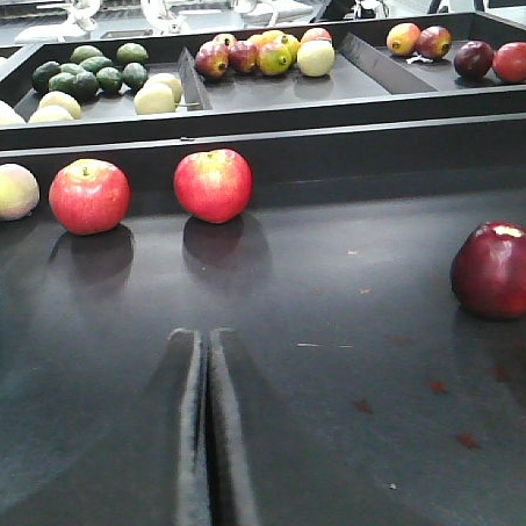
how much do we shift the wrist sideways to center the fingers on the dark red apple at (499, 271)

right 25.6 centimetres

I need the approach-axis distance from the fingertips to the dark red apple at (499, 271).

roughly 34.2 centimetres

